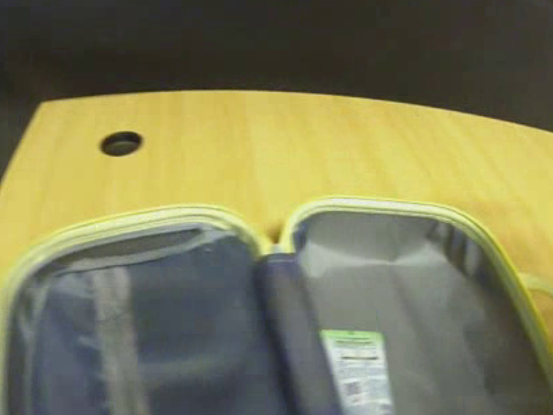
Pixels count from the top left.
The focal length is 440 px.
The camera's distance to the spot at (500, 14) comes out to 53 centimetres.
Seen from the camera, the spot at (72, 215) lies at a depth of 46 centimetres.
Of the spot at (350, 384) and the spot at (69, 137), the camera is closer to the spot at (350, 384).
